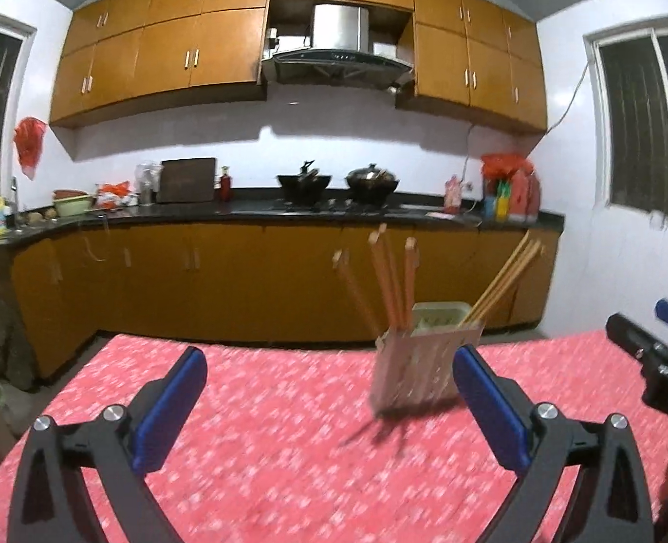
Work out how far the spot at (433, 435) is from the camera's viewpoint. Measure in feet.

Close to 1.1 feet.

Work out how far the spot at (541, 74) is from the camera's viewpoint. Measure in feet.

Close to 4.9 feet.

Work out how far the spot at (111, 152) is from the camera's viewpoint. Measure in feet.

Close to 5.4 feet.

Work out how far the spot at (165, 78) is from the camera's viewpoint. Measure in feet.

Close to 4.2 feet.

